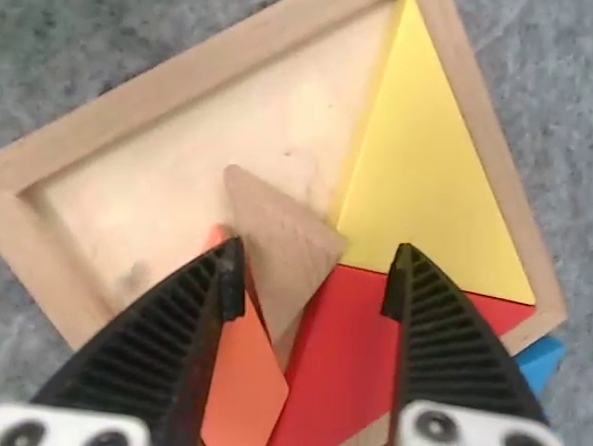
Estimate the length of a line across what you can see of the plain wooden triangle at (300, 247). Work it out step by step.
True size ≈ 2.6 cm
Edges: (251, 269), (337, 232)
Size in the image = √((337 - 251)² + (269 - 232)²) = 94 px
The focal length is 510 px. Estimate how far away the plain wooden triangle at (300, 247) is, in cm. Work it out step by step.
Depth = focal length × true size / size in the image = 510 × 2.6 / 94 = 14.1 cm
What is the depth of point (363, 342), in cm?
15.0
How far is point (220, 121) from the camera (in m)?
0.14
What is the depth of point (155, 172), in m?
0.13
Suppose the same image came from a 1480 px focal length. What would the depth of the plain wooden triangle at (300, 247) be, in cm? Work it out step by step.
Depth = focal length × true size / size in the image = 1480 × 2.6 / 94 = 40.9 cm
